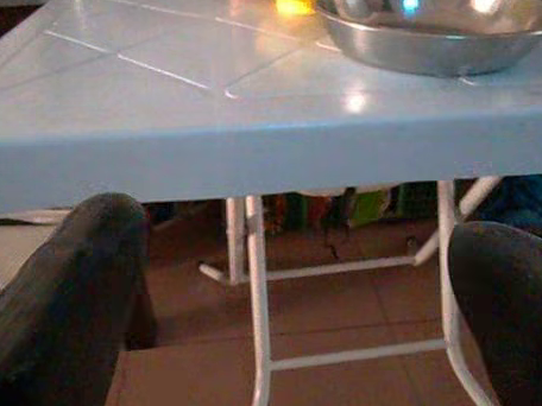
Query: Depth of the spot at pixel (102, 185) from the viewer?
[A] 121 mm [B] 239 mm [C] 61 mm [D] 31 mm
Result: B
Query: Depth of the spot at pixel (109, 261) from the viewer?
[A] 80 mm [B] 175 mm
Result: A
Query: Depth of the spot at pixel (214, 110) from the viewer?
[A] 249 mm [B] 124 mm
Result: A
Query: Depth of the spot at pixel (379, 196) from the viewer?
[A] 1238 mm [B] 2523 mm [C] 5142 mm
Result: A
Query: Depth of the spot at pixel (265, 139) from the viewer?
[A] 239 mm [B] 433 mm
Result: A
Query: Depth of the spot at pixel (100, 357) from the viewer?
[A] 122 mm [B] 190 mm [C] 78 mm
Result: C
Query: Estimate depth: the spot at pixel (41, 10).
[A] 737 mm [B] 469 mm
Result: B
